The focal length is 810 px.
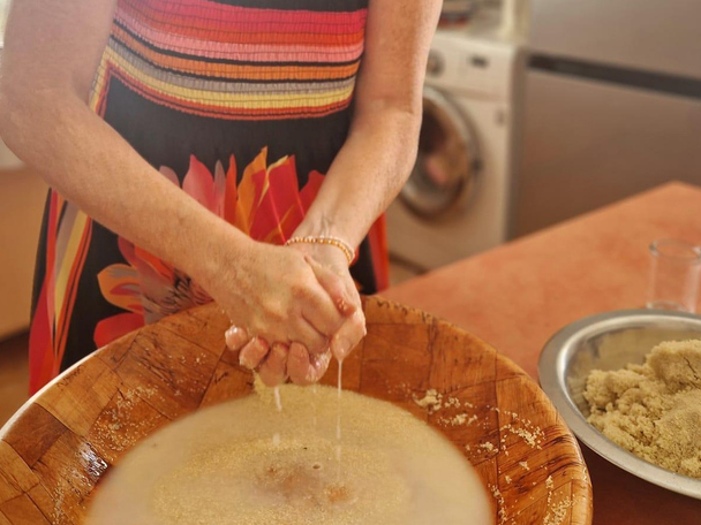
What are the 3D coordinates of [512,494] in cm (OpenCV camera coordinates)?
(15, 21, 73)

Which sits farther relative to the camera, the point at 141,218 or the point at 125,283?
the point at 125,283

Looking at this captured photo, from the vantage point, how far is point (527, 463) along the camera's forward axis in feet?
2.39

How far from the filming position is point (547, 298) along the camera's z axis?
3.81ft

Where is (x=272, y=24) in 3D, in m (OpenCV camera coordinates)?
(-0.09, -0.28, 0.96)

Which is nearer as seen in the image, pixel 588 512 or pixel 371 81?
pixel 588 512

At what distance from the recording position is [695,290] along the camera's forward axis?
1.12 m

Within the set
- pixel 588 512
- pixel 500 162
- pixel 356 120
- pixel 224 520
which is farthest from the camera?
pixel 500 162

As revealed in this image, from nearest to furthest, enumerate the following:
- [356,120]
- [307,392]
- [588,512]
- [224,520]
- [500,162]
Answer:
1. [588,512]
2. [224,520]
3. [307,392]
4. [356,120]
5. [500,162]

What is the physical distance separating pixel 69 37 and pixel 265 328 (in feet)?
1.16

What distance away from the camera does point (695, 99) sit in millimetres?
2351

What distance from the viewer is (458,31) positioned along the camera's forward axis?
2.95 m

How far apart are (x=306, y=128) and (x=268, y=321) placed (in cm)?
33

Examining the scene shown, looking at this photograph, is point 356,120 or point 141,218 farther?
point 356,120

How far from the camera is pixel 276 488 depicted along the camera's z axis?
776mm

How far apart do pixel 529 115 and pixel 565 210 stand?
0.36 meters

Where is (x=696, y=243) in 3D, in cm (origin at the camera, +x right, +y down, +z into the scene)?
(59, -3, 136)

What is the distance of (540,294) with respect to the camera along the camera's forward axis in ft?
3.86

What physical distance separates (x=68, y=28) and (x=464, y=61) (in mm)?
2198

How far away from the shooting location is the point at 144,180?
835 mm

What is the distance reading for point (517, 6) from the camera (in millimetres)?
2872

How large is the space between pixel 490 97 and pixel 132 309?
206 centimetres

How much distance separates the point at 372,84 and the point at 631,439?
1.81ft
